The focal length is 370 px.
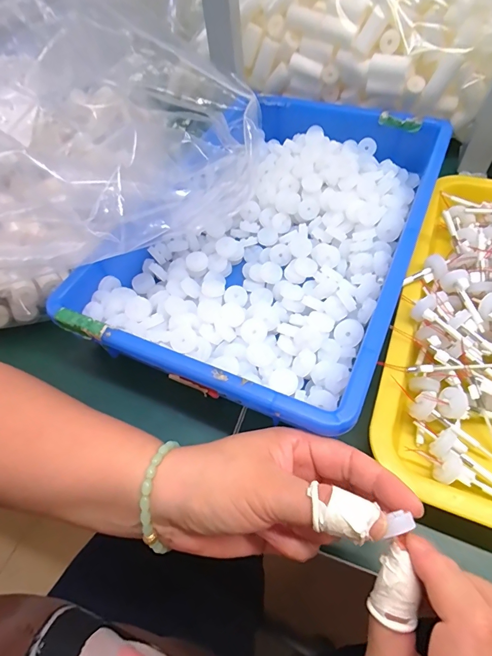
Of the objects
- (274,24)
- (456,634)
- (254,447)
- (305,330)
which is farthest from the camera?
(274,24)

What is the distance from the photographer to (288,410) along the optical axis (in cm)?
22.7

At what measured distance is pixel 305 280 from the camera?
0.337 metres

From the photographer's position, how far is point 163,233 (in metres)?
0.366

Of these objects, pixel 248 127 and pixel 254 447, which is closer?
pixel 254 447

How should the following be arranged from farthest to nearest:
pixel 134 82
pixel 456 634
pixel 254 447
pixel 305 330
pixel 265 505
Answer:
pixel 134 82 → pixel 305 330 → pixel 254 447 → pixel 265 505 → pixel 456 634

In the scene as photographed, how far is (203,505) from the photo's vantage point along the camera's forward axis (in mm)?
193

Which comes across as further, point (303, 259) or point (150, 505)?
point (303, 259)

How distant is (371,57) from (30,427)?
18.72 inches

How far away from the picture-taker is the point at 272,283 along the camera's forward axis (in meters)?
0.343

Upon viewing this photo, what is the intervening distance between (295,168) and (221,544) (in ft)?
1.162

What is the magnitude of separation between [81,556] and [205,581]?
0.153 meters

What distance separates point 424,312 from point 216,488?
7.60 inches

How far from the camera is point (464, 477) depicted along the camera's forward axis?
0.238 m

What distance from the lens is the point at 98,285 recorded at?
31.9cm

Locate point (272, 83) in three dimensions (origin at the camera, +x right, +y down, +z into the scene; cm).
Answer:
(3.2, -30.3, 46.1)

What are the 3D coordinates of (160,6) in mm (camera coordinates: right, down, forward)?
(-121, -454, 525)

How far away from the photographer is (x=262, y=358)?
290 millimetres

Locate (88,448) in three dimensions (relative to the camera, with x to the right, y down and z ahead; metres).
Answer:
(-0.095, 0.072, 0.223)

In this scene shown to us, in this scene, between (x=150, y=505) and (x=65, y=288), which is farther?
(x=65, y=288)

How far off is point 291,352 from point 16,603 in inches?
9.76

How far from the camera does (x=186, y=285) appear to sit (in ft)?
1.115

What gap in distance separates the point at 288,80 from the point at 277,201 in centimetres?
18.5
